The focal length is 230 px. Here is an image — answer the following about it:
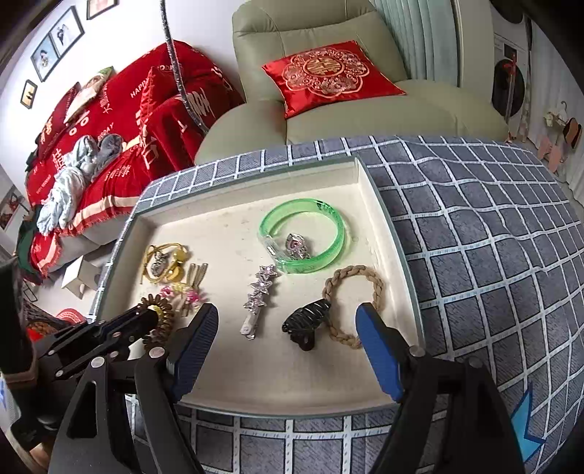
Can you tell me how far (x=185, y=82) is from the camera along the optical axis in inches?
32.34

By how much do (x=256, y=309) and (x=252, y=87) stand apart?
1.00 m

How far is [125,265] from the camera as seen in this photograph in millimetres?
228

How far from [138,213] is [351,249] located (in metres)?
0.27

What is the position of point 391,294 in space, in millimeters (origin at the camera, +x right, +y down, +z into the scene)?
(78, 33, 151)

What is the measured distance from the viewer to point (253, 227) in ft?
0.74

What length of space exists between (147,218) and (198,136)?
0.53 m

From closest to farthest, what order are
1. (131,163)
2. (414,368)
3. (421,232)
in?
(414,368)
(421,232)
(131,163)

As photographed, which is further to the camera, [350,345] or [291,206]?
[291,206]

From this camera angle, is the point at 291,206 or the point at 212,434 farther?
the point at 291,206

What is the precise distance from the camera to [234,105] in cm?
110.6

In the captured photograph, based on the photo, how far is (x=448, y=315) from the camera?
0.13 m

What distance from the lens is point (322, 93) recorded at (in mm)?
573

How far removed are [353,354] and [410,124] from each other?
556 mm

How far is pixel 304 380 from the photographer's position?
0.14 m

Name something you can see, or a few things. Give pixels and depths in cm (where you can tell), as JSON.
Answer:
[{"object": "blue-grey checked cloth", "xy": [474, 255], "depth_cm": 14.8}, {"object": "tan braided tie", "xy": [354, 302]}, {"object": "silver star clip", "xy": [259, 295], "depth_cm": 17.4}, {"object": "green bangle", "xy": [302, 233]}]

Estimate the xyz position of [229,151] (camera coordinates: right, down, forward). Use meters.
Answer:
(-0.136, -0.237, 0.496)

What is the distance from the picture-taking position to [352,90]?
0.56m
